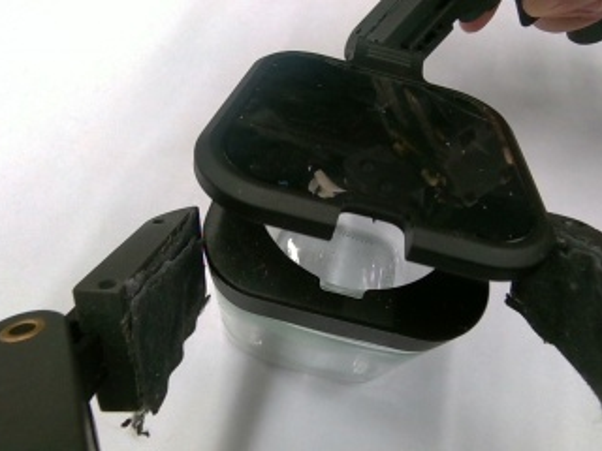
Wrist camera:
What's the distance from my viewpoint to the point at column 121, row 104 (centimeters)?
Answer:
22.0 centimeters
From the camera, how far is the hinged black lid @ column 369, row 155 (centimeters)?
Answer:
8.0 centimeters
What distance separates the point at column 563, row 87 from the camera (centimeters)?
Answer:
26.6 centimeters
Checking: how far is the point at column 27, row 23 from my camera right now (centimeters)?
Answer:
24.2 centimeters
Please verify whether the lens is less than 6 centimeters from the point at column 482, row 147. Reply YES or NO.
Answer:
NO
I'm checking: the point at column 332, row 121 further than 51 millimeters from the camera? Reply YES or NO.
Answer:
YES
